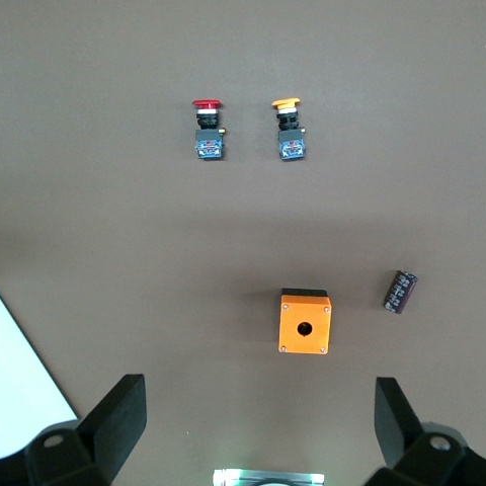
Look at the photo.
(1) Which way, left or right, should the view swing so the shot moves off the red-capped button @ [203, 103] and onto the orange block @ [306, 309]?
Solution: right
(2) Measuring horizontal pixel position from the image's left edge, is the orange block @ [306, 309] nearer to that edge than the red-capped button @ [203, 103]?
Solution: no
